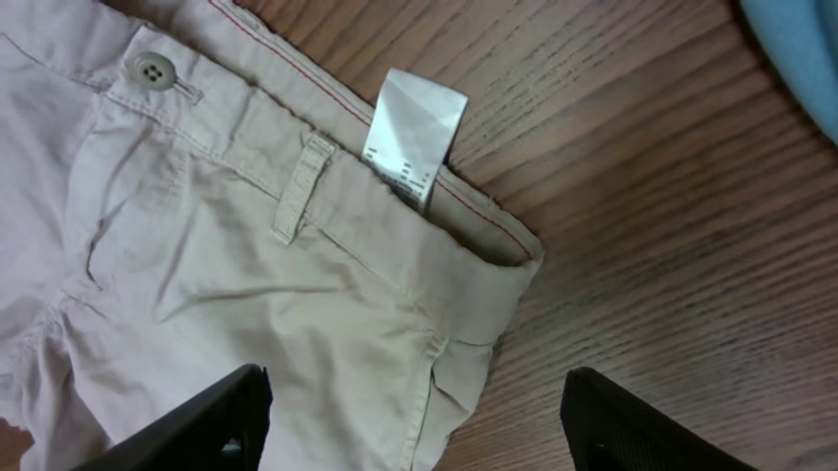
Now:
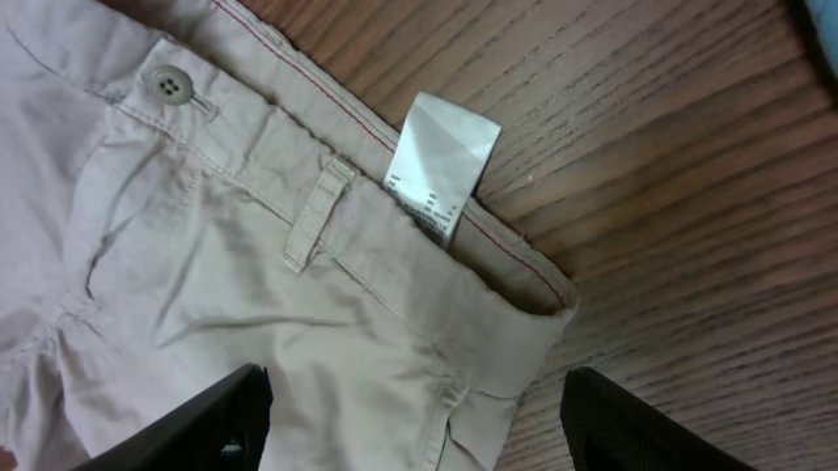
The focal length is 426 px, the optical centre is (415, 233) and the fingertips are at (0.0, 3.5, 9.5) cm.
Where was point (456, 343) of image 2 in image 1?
[435, 298]
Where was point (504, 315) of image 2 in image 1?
[475, 269]
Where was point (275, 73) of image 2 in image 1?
[254, 56]
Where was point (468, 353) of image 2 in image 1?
[445, 306]
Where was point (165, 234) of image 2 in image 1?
[159, 215]
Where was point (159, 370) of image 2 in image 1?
[162, 345]
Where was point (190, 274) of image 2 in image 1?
[185, 251]
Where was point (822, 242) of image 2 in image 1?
[755, 189]
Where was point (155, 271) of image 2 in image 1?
[151, 250]
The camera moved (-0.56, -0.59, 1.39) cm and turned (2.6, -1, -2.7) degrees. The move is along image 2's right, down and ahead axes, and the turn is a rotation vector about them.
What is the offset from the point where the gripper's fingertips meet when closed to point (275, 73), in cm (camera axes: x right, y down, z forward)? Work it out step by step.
Same point in image 1: (254, 56)
Lens distortion: small
With the camera's turn undone = (254, 56) rotated by (-2.6, 1, 2.7) degrees = (273, 72)
Parallax in x = 273 - 275 = -2 px, too small to triangulate
Depth by eye ~ 19.3 cm
Right of the camera = (x - centre x) * depth / focal length = (275 - 415) * 19.3 / 426 = -6.3 cm
Down from the camera = (y - centre y) * depth / focal length = (73 - 233) * 19.3 / 426 = -7.2 cm
Offset = (right, down, depth) - fingertips = (-6.3, -7.2, 19.3) - (0.0, 3.5, 9.5) = (-6.3, -10.7, 9.8) cm
Is that point where the fingertips would close? no
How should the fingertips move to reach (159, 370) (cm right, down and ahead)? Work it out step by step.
Same point in image 1: (162, 345)
Lens distortion: small, but there's too little parallax to triangulate reliably
Depth by eye ~ 22.5 cm
Right of the camera ~ -13.7 cm
Down from the camera ~ 7.3 cm
Offset = (right, down, depth) - fingertips = (-13.7, 7.3, 22.5) - (0.0, 3.5, 9.5) = (-13.7, 3.8, 13.0) cm
Is that point where the fingertips would close? no
